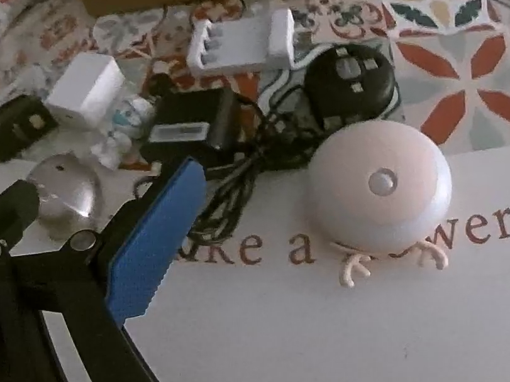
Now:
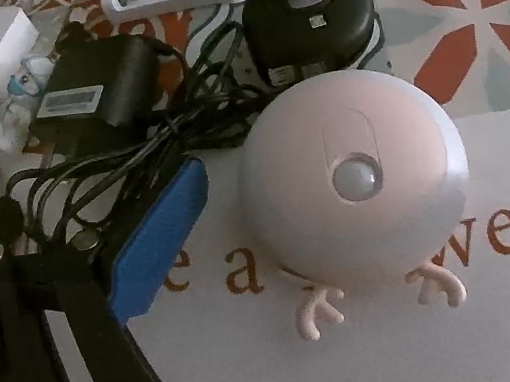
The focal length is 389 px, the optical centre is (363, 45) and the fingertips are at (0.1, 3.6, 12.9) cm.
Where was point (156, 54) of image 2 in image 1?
[239, 103]
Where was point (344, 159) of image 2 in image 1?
[375, 171]
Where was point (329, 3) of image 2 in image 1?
[364, 75]
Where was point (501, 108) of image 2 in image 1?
[479, 149]
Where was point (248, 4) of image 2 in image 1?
[307, 73]
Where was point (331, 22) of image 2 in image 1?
[366, 89]
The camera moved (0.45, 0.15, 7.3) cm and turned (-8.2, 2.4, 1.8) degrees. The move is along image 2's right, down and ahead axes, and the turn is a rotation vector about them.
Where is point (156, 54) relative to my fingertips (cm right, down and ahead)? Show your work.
Match in image 1: (239, 103)
Lens distortion: too large to triangulate
Estimated depth ≈ 14.5 cm
Right of the camera ≈ -8.6 cm
Down from the camera ≈ 0.4 cm
Offset = (right, down, depth) - fingertips = (-8.6, 0.4, 14.5) - (0.1, 3.6, 12.9) = (-8.7, -3.2, 1.6) cm
Would the fingertips close on that exact spot? no
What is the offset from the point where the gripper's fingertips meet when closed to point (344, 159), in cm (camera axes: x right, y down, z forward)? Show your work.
Match in image 1: (375, 171)
Lens distortion: small
Corrected for the turn = (375, 171) rotated by (8.2, -2.4, -1.8) degrees = (362, 112)
Parallax in y = 112 - 159 = -47 px
Pixels from centre = 112 - 45 = 67 px
Depth = (focal length · move down - pixels from centre · move ahead) / parallax = (389 · 0.15 - 67 · 7.3) / (-47) = (58.35 - 489.1) / (-47) = -430.75 / (-47) = 9.2 cm
Right of the camera = (x - centre x) · depth / focal length = (344 - 363) · 9.2 / 389 = -0.4 cm
Down from the camera = (y - centre y) · depth / focal length = (159 - 45) · 9.2 / 389 = 2.7 cm
Offset = (right, down, depth) - fingertips = (-0.4, 2.7, 9.2) - (0.1, 3.6, 12.9) = (-0.5, -0.9, -3.7) cm
Would the fingertips close on that exact spot? maybe
